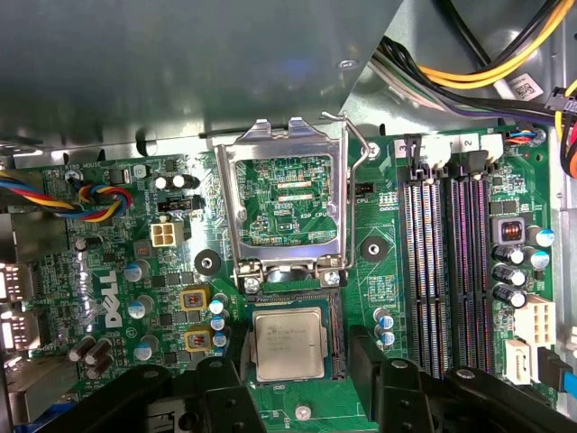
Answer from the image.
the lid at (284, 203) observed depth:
16 centimetres
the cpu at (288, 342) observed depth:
16 centimetres
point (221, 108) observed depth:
12 centimetres
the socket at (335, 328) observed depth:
16 centimetres
